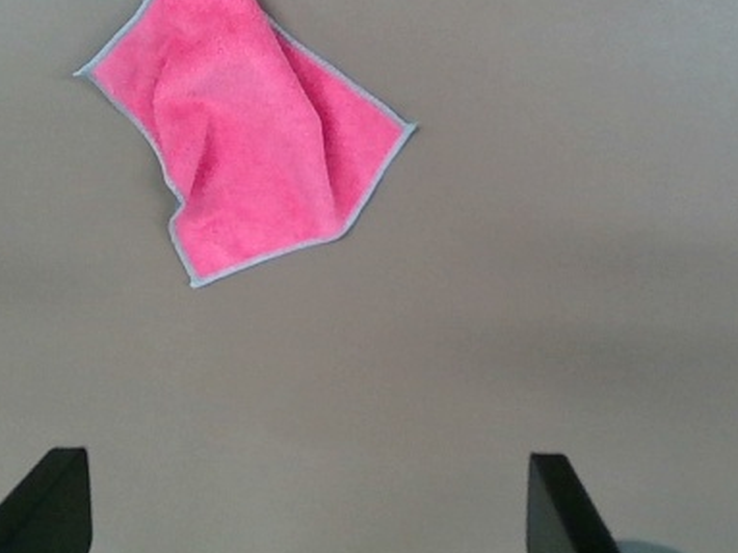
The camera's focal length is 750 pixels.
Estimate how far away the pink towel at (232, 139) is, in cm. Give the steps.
Real size ≈ 22.5 cm
Edges: (118, 33), (339, 238)
Apparent size = √((339 − 118)² + (238 − 33)²) = 301 px
Distance from the camera = focal length × real size ÷ apparent size = 750 × 22.5 ÷ 301 = 56.1 cm
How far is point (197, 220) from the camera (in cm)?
58.7
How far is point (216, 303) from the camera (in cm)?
60.7
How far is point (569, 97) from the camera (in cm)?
57.2
